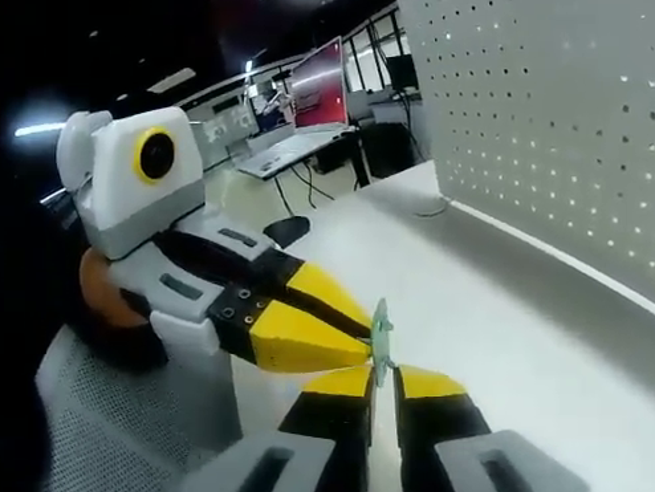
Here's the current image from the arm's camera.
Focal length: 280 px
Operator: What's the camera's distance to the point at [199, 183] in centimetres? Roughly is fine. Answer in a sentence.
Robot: The camera sees the point at [199, 183] at a depth of 15 cm.
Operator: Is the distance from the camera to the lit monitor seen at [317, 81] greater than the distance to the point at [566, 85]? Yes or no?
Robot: Yes
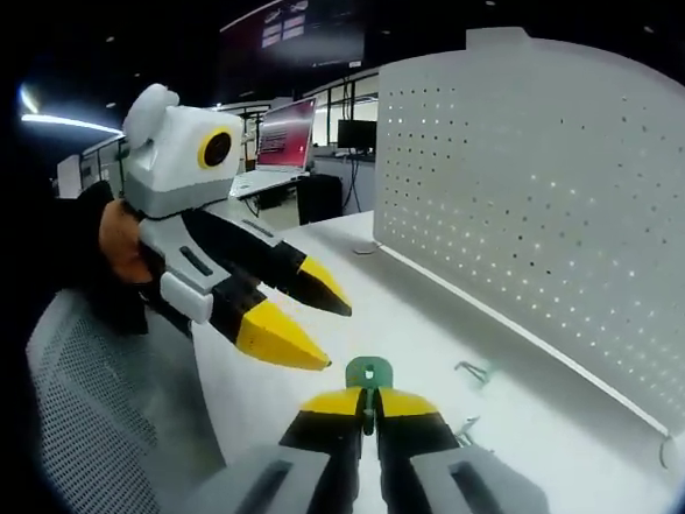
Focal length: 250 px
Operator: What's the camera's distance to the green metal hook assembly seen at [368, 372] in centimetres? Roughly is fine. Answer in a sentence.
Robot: The camera sees the green metal hook assembly seen at [368, 372] at a depth of 12 cm.
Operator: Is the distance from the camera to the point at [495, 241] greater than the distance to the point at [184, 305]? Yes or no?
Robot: Yes
